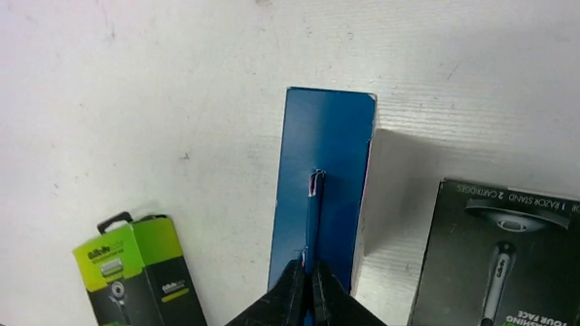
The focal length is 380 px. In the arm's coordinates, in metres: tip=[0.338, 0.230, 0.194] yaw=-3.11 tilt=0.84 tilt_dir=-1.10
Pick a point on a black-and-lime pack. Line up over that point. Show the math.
Black-and-lime pack: pixel (132, 267)
Spot straight below the gripper: (403, 211)
Error right in the picture: about -0.254 m
Error up in the picture: about -0.062 m
Picture right, in the arm's axes = (cos(yaw), sin(yaw)) = (cos(-3.11), sin(-3.11)) = (-1.000, -0.032)
Picture up, in the arm's axes = (-sin(yaw), cos(yaw)) = (0.032, -1.000)
Move = error right * picture right + error up * picture up = -0.254 * (-1.000, -0.032) + (-0.062) * (0.032, -1.000) = (0.252, 0.070) m
New position = tip + move = (0.338, 0.230) + (0.252, 0.070) = (0.590, 0.300) m
Distance to move = sqrt(0.252^2 + 0.070^2) = 0.262 m
Lined up to begin with (within 0.02 m)? 0.262 >= 0.02, so no
